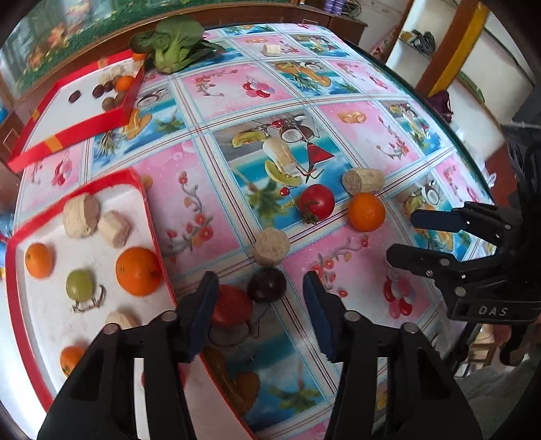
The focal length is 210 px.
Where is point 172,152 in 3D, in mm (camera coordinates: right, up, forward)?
(-90, 71, 193)

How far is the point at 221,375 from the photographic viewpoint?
124mm

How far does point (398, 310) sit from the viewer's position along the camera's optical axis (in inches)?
5.98

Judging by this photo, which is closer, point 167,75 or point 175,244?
point 175,244

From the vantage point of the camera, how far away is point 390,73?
0.357m

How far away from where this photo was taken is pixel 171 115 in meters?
0.215

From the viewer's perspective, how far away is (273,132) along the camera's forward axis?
213 millimetres

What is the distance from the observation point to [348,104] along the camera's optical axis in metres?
0.256

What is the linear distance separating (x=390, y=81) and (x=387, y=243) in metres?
0.424

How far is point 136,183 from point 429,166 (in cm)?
37.9

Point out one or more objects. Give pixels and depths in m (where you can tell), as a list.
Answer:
- green fruit (79, 284)
- dark plum (266, 285): 0.131 m
- leafy green vegetable (175, 44)
- red tomato (232, 306): 0.125 m

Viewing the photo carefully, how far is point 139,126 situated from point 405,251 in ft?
0.981

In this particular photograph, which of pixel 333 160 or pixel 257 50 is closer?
pixel 333 160

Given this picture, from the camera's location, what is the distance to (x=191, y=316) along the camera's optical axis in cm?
7.6

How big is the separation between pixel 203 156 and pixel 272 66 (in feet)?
0.746

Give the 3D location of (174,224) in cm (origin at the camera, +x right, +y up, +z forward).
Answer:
(-7.3, -0.2, 16.7)

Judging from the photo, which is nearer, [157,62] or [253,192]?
[253,192]

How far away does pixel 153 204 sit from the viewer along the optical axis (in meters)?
0.171
